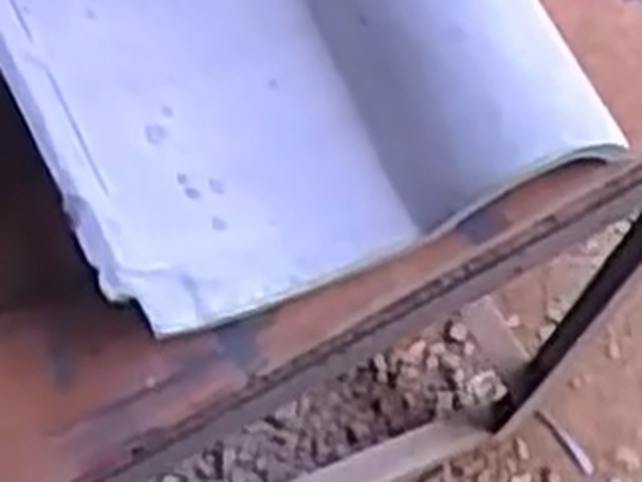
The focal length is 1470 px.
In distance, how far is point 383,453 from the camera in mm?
1438

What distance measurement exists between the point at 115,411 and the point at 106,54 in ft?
0.658

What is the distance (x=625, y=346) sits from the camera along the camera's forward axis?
5.382 feet

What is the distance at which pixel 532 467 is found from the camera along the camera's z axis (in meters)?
1.573

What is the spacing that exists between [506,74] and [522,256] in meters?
0.111

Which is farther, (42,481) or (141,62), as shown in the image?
(141,62)

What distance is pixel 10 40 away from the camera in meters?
0.765

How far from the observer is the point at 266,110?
827 millimetres

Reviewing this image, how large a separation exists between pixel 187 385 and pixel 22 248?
4.72 inches

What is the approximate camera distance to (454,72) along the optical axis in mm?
826

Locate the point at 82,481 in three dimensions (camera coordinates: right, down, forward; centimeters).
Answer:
(-12.1, 12.2, 75.4)

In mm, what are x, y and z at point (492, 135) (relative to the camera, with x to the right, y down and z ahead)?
(94, -58, 805)

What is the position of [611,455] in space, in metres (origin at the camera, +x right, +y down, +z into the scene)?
(0.313, 0.230, 1.586)

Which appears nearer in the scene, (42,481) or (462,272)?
(42,481)

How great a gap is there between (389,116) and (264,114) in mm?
70

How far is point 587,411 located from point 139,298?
37.68 inches

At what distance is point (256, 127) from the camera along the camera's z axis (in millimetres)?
824

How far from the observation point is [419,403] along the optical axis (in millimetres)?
1608

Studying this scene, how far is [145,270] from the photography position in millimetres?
751

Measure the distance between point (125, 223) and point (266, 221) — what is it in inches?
3.07
